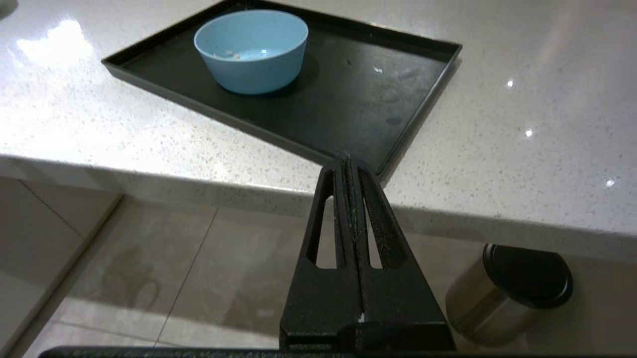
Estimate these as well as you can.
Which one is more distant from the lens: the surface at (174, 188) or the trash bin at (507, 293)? The trash bin at (507, 293).
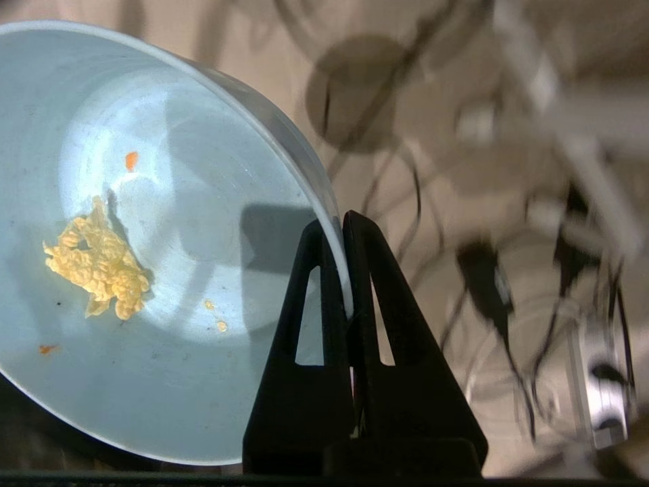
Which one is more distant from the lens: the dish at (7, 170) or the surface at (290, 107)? The surface at (290, 107).
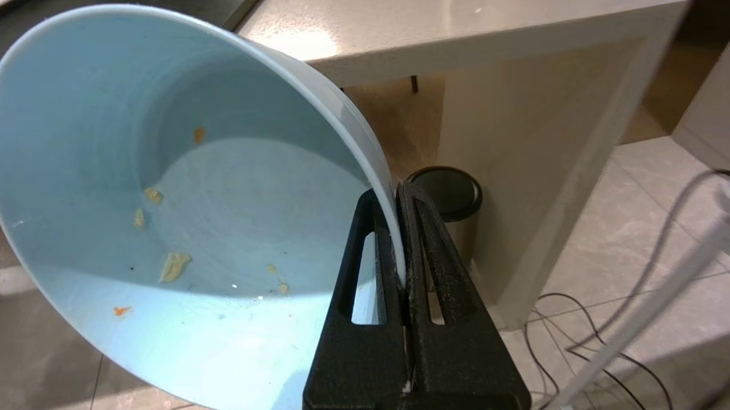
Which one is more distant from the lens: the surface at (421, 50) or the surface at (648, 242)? The surface at (648, 242).
